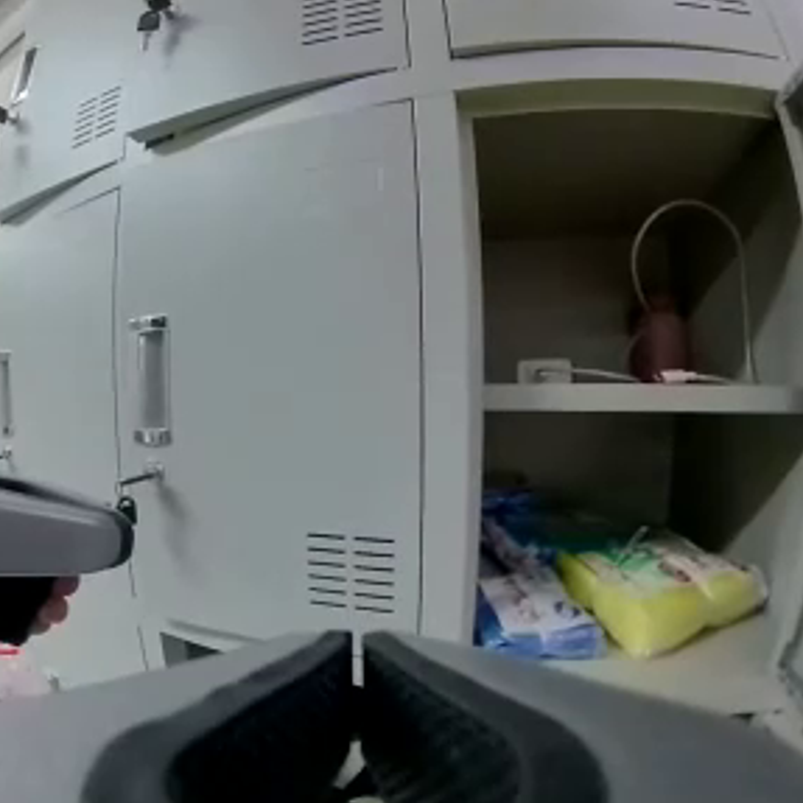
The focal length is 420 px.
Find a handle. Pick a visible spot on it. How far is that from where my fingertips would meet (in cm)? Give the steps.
Where the fingertips would meet: pixel (320, 623), depth: about 10.7 cm
Handle: pixel (149, 328), depth: about 33.6 cm
Ahead = object depth - fingertip depth = 33.6 - 10.7 = 22.9 cm
Right of the fingertips: about -16.0 cm
Down from the fingertips: about -13.5 cm
Distance = sqrt(ahead^2 + right^2 + down^2) = sqrt(22.9^2 + (-16.0)^2 + (-13.5)^2) = 31.0 cm
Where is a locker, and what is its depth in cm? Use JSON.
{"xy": [267, 283], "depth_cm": 30.6}
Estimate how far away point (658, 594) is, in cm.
28.5
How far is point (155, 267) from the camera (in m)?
0.34
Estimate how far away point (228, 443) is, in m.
0.33
